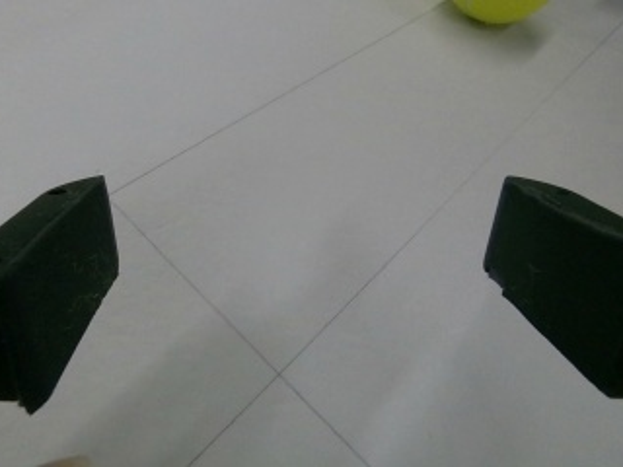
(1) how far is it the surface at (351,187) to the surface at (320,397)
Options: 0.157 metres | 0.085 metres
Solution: 0.085 metres
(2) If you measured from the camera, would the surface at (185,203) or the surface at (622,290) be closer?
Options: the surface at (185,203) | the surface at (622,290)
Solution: the surface at (622,290)
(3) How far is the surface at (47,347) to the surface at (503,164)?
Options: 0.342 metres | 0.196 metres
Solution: 0.196 metres
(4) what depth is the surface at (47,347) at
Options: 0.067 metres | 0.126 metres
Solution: 0.067 metres
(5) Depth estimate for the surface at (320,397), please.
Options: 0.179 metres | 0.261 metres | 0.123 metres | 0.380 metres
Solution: 0.123 metres
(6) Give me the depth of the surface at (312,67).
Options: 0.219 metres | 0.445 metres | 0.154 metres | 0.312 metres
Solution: 0.219 metres
